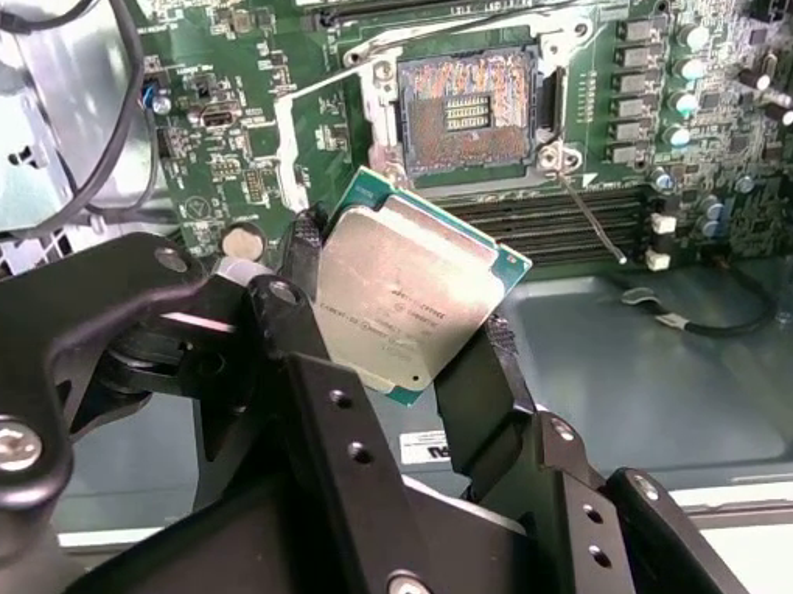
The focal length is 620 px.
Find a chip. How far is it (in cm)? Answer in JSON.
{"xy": [411, 297], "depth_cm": 14.4}
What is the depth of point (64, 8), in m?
0.263
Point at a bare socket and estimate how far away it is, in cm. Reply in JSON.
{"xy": [468, 111], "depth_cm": 27.0}
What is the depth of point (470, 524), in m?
0.088
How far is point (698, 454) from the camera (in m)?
0.221
